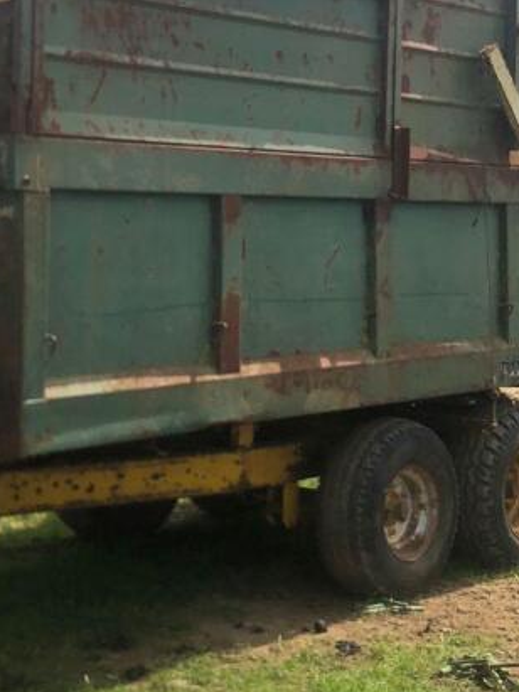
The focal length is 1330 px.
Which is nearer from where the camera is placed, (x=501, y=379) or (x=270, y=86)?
(x=270, y=86)

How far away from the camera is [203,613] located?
5.94 metres

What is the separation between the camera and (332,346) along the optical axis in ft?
19.2

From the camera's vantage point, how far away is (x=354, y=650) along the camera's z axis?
18.1 ft

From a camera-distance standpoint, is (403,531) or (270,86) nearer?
(270,86)

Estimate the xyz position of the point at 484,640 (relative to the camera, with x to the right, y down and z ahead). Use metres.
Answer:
(0.93, 1.21, 5.67)

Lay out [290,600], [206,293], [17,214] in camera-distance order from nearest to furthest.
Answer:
[17,214], [206,293], [290,600]

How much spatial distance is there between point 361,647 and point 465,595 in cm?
103

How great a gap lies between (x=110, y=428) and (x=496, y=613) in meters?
2.23

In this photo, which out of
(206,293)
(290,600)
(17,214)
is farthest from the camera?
(290,600)

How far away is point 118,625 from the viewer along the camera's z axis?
5686 millimetres

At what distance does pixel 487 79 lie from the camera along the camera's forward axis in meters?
6.76

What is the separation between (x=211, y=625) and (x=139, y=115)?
2230 mm

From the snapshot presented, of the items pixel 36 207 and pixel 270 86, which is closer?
pixel 36 207

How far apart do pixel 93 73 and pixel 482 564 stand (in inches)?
138

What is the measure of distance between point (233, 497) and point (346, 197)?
1614 mm

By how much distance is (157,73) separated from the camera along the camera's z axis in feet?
16.4

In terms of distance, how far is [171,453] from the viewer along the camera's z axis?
5562mm

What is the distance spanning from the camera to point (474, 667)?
5257mm

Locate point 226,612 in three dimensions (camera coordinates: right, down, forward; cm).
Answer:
(-15, 116, 599)

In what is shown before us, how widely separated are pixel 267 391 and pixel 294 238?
26.3 inches

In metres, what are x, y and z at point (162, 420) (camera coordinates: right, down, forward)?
(-0.36, 0.27, 5.05)

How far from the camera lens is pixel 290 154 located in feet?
18.2
